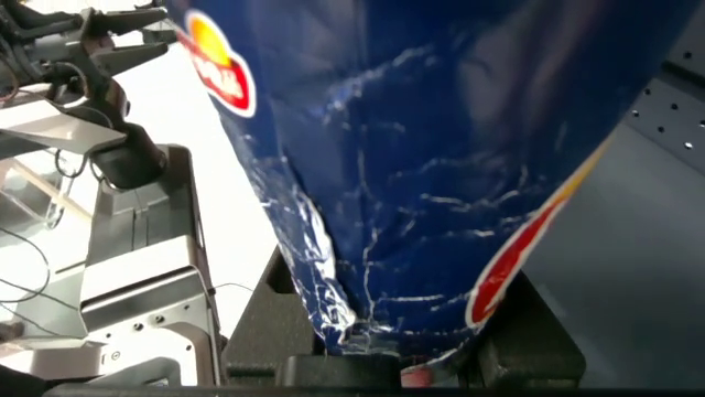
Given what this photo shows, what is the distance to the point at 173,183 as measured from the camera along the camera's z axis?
549 mm

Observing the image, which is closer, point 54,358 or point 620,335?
point 620,335

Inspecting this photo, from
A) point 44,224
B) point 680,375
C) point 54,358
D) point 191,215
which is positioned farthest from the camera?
point 44,224

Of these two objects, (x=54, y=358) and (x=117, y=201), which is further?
(x=117, y=201)

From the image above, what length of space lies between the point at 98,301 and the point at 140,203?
0.492 ft

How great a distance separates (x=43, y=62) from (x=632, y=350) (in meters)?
0.612

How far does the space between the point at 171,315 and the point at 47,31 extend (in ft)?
1.143

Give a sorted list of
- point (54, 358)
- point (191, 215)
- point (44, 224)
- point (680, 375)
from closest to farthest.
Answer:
point (680, 375), point (54, 358), point (191, 215), point (44, 224)

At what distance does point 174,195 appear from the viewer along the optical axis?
21.13 inches

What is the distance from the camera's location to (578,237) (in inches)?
11.71

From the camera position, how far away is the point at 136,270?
18.06 inches

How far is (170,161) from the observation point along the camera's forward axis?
0.570 meters

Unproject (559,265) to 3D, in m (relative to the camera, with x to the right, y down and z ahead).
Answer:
(0.169, 0.054, 0.290)

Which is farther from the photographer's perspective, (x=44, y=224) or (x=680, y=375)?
(x=44, y=224)

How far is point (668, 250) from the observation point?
275 millimetres

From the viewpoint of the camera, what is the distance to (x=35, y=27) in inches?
15.19

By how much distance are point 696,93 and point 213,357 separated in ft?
1.707

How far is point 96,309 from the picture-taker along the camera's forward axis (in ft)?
1.428

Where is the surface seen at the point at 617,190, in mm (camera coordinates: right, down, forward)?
(229, -8, 307)

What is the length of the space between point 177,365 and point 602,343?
0.400 meters

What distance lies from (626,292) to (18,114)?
0.638m

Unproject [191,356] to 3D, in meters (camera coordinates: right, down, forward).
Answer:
(-0.176, 0.175, 0.396)

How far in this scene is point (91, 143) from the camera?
18.34 inches
